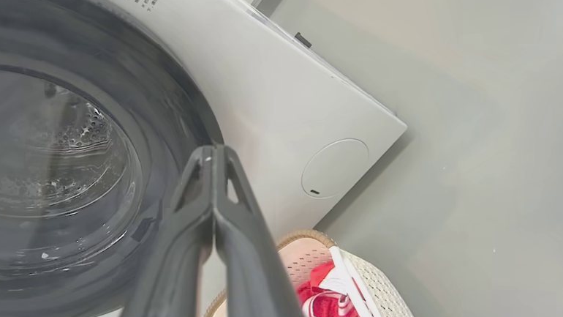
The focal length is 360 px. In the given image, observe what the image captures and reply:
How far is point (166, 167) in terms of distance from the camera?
1.387 feet

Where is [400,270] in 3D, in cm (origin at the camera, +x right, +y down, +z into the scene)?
(16.5, 15.7, 53.8)

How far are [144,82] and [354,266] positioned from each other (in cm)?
31.6

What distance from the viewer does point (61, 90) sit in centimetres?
35.2

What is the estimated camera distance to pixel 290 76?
44.4cm

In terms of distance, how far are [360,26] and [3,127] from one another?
26.99 inches

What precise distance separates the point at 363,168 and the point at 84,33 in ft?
1.415

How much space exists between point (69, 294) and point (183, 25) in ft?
1.347

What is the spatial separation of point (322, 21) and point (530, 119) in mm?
539

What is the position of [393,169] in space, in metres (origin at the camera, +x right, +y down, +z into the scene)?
(0.176, 0.017, 0.605)

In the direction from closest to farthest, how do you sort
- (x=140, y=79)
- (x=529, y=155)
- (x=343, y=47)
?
1. (x=140, y=79)
2. (x=529, y=155)
3. (x=343, y=47)

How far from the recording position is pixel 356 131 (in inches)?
21.11

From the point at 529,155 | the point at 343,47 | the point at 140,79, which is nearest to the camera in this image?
the point at 140,79

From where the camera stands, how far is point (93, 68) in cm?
33.1

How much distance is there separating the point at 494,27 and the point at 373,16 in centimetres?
25.5

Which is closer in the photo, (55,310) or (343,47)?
(55,310)

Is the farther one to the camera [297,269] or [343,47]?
[343,47]

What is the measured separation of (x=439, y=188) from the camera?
1.776 feet

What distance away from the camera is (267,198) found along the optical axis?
1.759 ft

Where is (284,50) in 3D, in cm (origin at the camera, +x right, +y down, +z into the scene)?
(0.2, -12.7, 42.2)

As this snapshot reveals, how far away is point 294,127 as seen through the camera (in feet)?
1.595

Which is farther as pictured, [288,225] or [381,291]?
[288,225]

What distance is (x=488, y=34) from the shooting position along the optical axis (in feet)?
1.883
